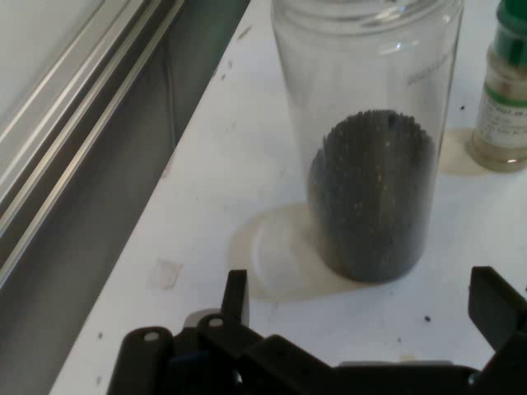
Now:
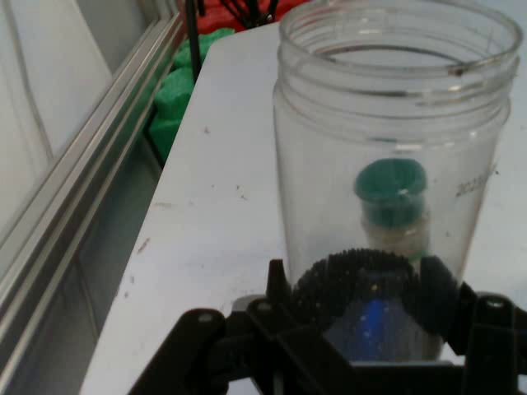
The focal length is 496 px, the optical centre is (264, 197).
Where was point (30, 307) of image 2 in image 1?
[127, 72]
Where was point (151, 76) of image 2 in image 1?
out of view
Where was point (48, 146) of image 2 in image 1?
out of view
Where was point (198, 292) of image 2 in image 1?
hidden
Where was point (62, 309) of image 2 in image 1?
[147, 84]
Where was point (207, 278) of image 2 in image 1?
hidden
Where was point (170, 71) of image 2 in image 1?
out of view
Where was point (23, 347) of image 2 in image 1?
[118, 107]
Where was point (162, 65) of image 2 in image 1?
out of view
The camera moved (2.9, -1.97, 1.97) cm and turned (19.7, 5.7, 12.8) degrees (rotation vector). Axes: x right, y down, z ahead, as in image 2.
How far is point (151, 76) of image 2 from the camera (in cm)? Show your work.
In image 1: out of view, so can't triangulate
Depth ≈ 86.9 cm
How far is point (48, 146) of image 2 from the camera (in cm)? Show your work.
In image 1: out of view, so can't triangulate
Depth ≈ 66.9 cm
